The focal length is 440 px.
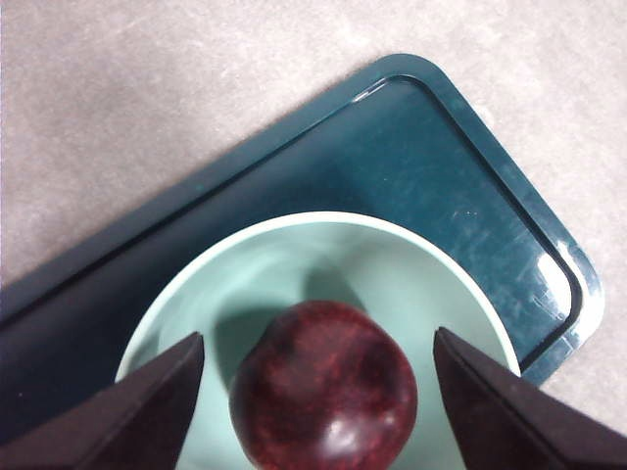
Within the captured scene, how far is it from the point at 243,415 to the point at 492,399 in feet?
0.244

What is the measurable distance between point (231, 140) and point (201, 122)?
0.016 metres

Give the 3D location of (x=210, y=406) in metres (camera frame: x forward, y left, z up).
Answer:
(0.170, 0.042, -0.065)

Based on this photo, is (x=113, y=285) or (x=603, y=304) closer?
(x=113, y=285)

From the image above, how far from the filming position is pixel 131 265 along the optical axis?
180 mm

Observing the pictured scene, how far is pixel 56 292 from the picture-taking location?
17.2 centimetres

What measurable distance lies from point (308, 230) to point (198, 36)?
4.84 inches

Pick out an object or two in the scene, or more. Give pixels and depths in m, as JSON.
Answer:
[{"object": "dark tray", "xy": [441, 176], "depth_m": 0.214}, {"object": "teal bowl", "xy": [416, 284], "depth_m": 0.161}, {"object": "dark maroon plum", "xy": [323, 387], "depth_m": 0.124}]

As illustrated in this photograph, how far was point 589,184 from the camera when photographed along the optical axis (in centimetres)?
23.2

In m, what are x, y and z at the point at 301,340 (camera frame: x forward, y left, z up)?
(0.135, 0.006, -0.032)

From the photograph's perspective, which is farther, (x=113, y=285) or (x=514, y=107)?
(x=514, y=107)

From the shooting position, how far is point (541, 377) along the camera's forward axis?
19.9cm

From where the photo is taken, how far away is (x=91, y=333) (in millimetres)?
172

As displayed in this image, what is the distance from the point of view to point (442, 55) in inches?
9.14

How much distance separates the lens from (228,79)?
0.682 feet

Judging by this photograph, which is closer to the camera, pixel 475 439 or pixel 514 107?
pixel 475 439

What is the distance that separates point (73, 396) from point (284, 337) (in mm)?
90

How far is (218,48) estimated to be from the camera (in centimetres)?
21.0
